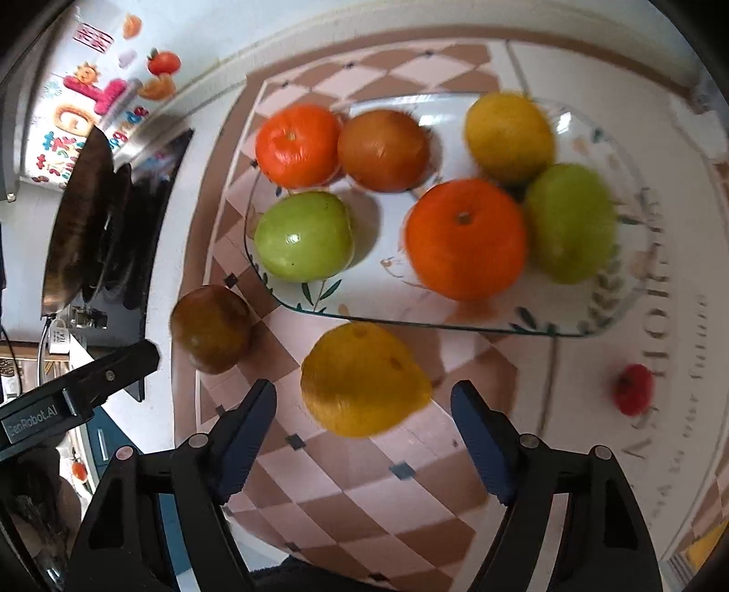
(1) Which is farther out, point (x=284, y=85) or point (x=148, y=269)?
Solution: Point (x=148, y=269).
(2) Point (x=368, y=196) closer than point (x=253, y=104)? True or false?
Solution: True.
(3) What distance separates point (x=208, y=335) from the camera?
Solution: About 6.5 inches.
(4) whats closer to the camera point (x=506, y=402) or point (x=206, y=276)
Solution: Point (x=506, y=402).
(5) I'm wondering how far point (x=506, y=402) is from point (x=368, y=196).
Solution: About 6.3 inches.
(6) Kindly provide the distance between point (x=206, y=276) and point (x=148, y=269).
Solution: About 5.4 inches.
